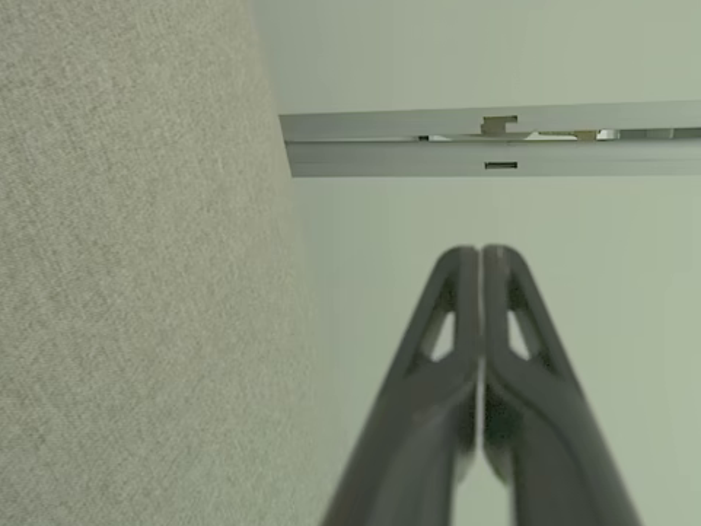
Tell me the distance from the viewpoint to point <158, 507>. 29.3 cm
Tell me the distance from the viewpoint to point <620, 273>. 79.7 cm
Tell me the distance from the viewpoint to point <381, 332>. 90.1 cm
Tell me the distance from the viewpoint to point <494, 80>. 68.8 cm
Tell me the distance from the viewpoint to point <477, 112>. 71.1 cm
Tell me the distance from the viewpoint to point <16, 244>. 22.1 cm
